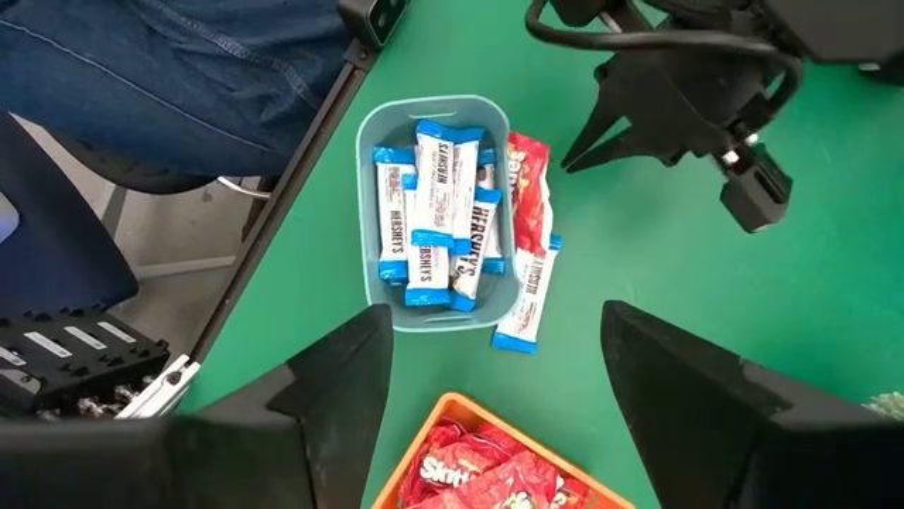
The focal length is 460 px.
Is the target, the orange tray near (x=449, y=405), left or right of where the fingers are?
Left.

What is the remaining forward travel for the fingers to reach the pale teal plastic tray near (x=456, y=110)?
23.5 cm.

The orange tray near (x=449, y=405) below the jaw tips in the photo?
Yes.

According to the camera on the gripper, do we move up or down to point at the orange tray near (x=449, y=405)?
Down.

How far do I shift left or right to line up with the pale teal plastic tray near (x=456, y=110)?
Left: 0.6 cm.

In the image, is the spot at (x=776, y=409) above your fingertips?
No.

